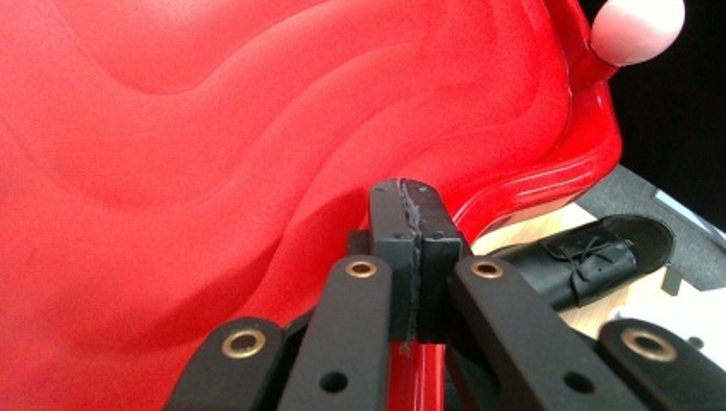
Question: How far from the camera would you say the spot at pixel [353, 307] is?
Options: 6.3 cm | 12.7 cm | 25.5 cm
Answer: 6.3 cm

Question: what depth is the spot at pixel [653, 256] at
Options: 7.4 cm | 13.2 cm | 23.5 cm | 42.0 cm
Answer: 42.0 cm

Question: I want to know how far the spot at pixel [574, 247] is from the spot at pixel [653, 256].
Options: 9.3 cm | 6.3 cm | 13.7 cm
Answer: 9.3 cm

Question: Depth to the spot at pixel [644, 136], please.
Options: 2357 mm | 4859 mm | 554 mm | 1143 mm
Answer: 1143 mm

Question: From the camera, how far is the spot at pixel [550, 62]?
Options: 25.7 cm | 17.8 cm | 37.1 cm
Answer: 17.8 cm

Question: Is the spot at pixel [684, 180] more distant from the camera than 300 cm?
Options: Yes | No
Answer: No

